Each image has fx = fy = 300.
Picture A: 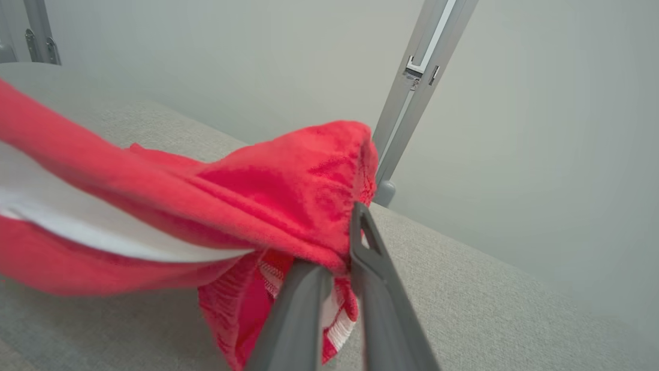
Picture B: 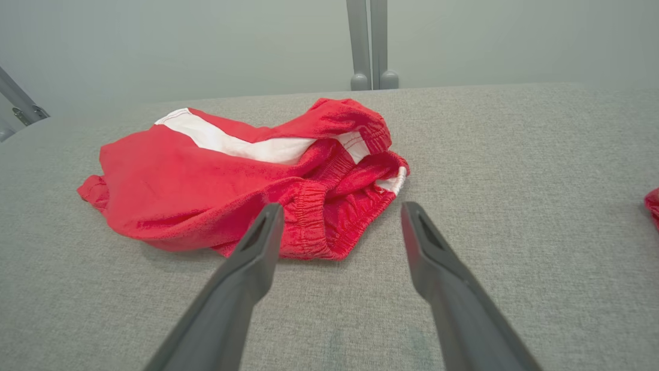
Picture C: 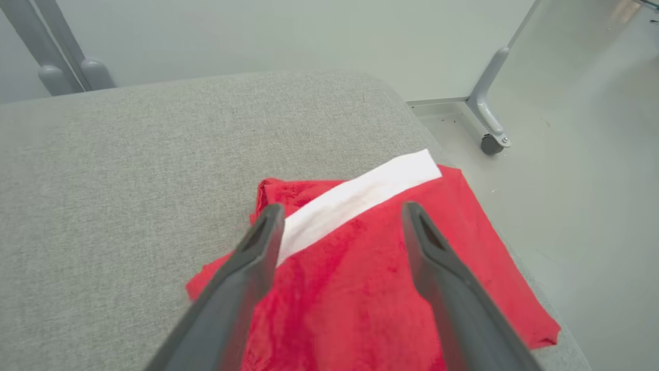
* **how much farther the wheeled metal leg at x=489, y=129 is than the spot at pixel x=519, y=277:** 75.7 centimeters
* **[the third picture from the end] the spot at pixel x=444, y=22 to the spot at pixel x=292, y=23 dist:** 29.1 centimeters
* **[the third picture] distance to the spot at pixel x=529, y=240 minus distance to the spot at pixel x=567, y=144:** -22.5 centimeters
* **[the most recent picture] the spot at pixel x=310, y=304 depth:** 15.9 centimeters
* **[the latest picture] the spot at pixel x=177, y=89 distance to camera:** 33.5 centimeters
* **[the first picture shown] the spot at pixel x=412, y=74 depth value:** 56.1 centimeters
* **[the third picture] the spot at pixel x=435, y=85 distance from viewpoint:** 89.9 centimeters
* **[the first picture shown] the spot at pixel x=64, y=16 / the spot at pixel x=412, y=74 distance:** 93.1 centimeters
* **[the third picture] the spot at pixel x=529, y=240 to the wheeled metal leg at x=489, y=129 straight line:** 38.9 centimeters
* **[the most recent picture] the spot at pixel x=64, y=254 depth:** 19.8 centimeters
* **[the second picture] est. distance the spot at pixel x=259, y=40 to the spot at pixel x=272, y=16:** 6.0 centimeters
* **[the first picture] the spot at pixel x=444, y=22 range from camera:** 50.6 centimeters
